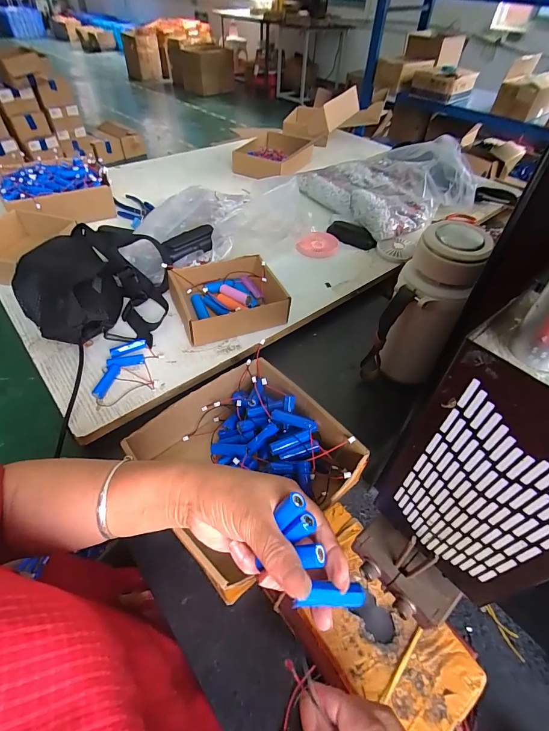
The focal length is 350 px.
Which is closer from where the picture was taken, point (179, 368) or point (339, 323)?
point (179, 368)

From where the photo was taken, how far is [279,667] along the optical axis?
1.021 feet

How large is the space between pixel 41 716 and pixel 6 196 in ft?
2.957

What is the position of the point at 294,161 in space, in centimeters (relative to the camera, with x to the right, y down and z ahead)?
(5.3, -53.9, 93.1)

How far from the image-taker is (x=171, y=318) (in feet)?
1.912

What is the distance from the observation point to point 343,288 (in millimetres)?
652

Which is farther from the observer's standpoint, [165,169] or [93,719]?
[165,169]

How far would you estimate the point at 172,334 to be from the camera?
1.830ft

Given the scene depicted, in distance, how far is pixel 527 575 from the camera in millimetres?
135

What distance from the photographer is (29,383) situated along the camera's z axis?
149.1cm

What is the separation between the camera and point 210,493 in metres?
0.248

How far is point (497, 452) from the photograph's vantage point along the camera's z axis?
118 millimetres

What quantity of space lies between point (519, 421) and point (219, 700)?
35.0cm

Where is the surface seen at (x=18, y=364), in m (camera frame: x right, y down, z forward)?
(-1.114, -0.004, 1.539)

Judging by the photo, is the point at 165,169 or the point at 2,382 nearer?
the point at 165,169

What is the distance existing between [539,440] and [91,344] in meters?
0.559

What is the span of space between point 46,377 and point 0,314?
165.0 centimetres

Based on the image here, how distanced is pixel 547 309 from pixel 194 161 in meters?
1.229

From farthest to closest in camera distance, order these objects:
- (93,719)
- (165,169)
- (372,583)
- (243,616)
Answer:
(165,169), (243,616), (372,583), (93,719)

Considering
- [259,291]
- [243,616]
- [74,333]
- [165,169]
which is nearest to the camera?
[243,616]

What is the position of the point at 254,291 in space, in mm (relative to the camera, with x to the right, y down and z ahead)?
(-34, -128, 610)

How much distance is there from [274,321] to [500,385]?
0.471 m

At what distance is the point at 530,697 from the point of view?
0.307m
